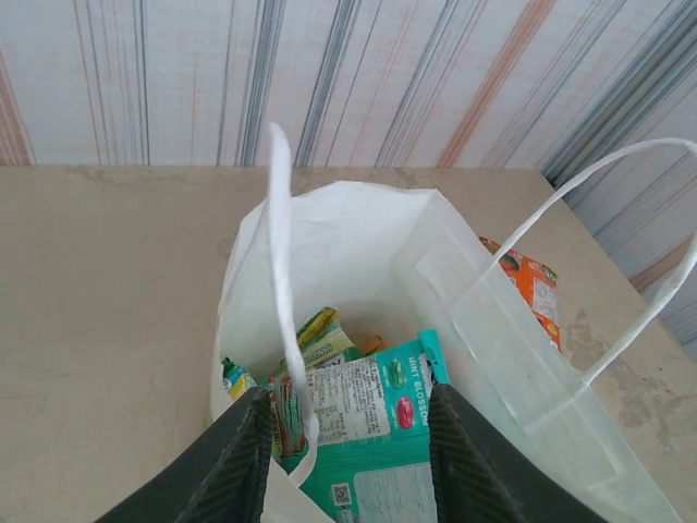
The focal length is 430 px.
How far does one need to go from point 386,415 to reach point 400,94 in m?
0.469

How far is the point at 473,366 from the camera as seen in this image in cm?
25.3

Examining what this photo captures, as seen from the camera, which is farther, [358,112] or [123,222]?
[358,112]

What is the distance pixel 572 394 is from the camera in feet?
0.656

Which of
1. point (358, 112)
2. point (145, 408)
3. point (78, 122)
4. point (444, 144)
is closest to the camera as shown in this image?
point (145, 408)

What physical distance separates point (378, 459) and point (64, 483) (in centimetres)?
24.9

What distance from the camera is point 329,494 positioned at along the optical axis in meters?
0.258

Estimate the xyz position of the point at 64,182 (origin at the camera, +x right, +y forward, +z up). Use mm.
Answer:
(-326, 491, 89)

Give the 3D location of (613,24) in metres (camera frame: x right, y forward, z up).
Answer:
(0.397, 0.618, 0.344)

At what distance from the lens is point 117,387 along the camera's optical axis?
374 millimetres

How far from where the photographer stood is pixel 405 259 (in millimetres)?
296

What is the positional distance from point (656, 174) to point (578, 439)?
71.2cm

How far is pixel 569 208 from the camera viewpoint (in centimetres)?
79.8

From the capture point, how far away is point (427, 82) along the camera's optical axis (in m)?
0.591

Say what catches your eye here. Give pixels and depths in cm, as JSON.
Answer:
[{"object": "teal packet", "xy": [377, 418], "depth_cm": 26.1}, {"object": "paper bag", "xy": [361, 235], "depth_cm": 27.9}]

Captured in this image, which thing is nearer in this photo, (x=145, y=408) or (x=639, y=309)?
(x=145, y=408)

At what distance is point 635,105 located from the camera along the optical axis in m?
0.731

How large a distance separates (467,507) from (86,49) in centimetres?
50.9
